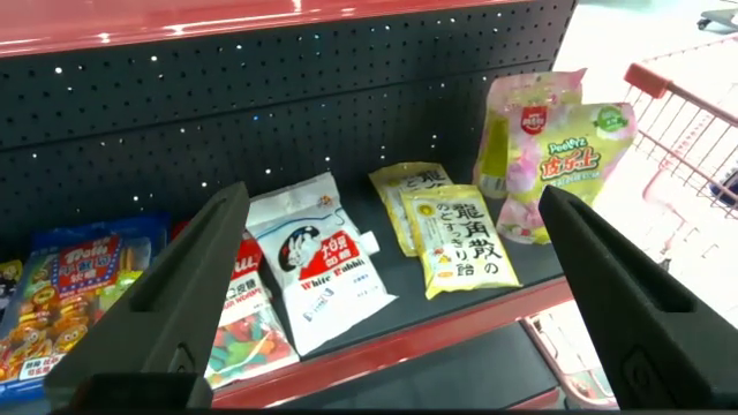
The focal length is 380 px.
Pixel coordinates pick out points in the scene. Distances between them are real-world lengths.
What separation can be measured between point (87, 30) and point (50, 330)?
1.427 ft

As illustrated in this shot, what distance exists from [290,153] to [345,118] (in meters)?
0.102

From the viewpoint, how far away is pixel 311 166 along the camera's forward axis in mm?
614

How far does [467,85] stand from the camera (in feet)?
2.018

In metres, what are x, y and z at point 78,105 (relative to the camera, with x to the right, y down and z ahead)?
(-0.340, -0.129, 0.440)

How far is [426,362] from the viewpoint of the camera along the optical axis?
0.828m

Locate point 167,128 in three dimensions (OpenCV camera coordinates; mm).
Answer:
(-263, -113, 493)

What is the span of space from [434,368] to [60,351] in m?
0.662

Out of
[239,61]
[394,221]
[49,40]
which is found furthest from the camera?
[394,221]

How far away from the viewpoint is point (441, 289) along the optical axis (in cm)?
49.5

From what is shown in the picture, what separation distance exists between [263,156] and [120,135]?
18.4cm

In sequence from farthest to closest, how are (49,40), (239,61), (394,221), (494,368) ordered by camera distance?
(494,368)
(394,221)
(239,61)
(49,40)

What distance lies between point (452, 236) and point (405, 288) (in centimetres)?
10.4

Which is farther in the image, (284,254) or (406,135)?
(406,135)

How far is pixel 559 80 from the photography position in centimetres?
54.7

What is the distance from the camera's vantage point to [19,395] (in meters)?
0.391

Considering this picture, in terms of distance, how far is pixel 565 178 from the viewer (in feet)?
1.680

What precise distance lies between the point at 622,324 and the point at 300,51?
488 millimetres

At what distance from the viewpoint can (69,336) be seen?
42.2cm

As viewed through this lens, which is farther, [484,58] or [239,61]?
[484,58]

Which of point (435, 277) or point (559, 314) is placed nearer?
point (435, 277)

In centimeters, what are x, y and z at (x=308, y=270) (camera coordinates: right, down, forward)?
(-7.6, 7.2, 48.2)

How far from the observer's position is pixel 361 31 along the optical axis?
0.499 metres
